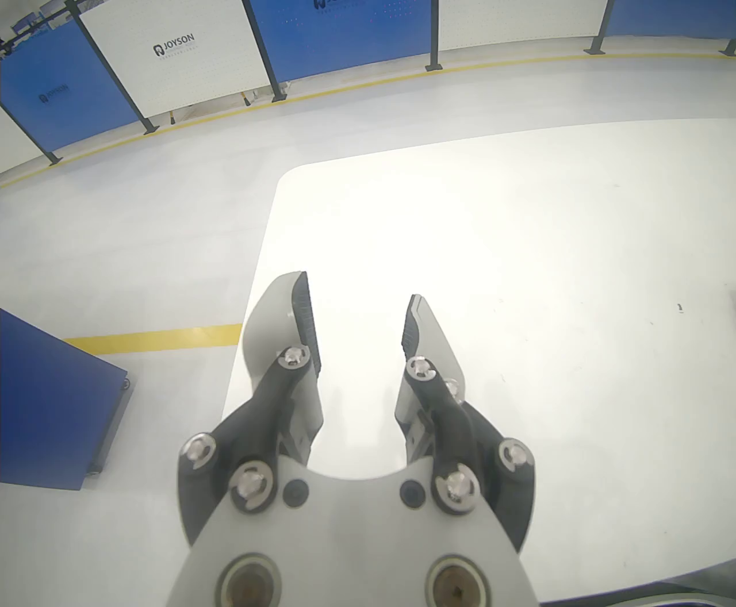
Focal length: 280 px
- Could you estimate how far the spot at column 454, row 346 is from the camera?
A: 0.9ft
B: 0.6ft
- A
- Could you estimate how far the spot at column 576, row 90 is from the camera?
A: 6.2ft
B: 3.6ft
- A
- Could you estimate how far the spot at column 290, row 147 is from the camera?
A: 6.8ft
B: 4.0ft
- A
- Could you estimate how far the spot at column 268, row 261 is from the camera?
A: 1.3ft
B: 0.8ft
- A
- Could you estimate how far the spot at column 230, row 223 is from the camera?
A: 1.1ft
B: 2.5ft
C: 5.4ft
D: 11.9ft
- C
